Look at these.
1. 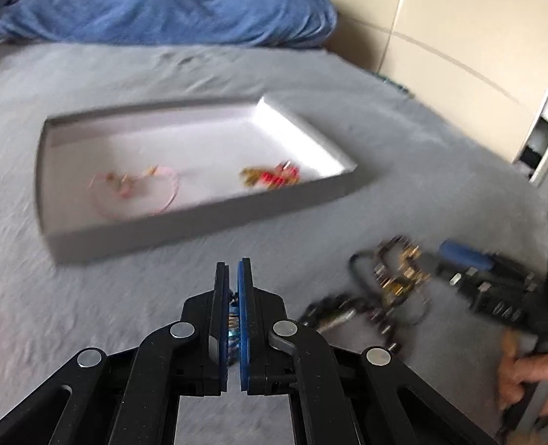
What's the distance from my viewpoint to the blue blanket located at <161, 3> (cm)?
72.9
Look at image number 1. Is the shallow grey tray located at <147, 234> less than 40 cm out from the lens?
yes
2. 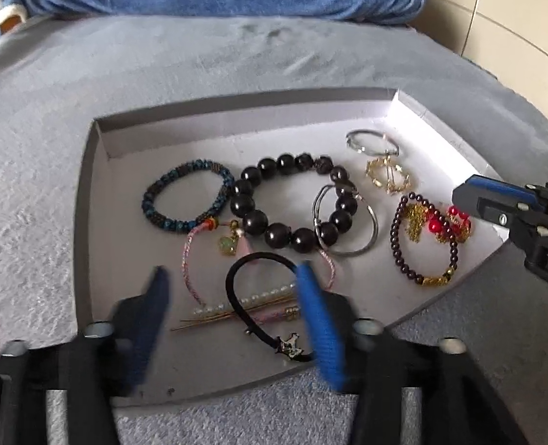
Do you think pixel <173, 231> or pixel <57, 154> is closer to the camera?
pixel <173, 231>
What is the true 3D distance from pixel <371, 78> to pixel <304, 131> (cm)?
23.8
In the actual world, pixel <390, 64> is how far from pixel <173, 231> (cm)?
51.7
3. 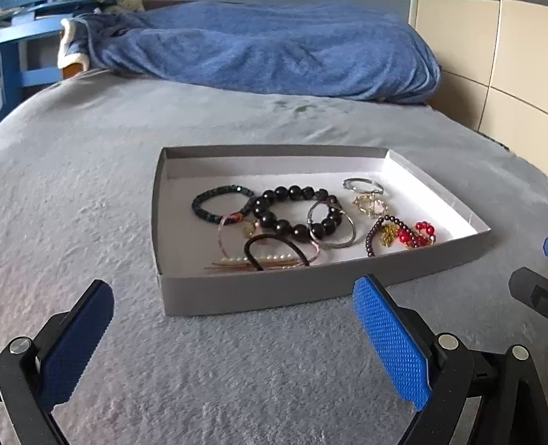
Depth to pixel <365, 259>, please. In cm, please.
18.3
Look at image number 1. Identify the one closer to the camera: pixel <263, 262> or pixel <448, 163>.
pixel <263, 262>
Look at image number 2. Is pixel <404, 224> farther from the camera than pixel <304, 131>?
no
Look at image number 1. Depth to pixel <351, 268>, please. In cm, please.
25.1
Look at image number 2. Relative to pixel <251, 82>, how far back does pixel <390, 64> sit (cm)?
15.0
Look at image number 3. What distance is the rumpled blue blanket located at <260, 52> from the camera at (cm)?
87.2
